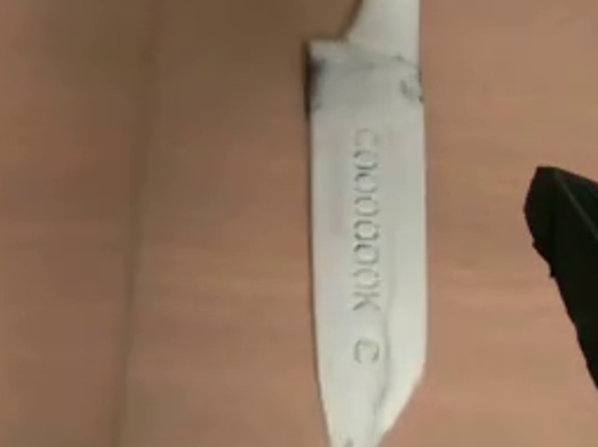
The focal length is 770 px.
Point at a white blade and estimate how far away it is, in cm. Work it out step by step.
Location: (363, 69)
Endpoints: (311, 126), (422, 127)
Size in the image = √((422 − 311)² + (127 − 126)²) = 111 px
True size ≈ 4.6 cm
Depth = focal length × true size / size in the image = 770 × 4.6 / 111 = 31.9 cm
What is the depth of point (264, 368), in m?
0.30
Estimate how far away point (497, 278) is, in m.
0.31
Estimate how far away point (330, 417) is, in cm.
29.2
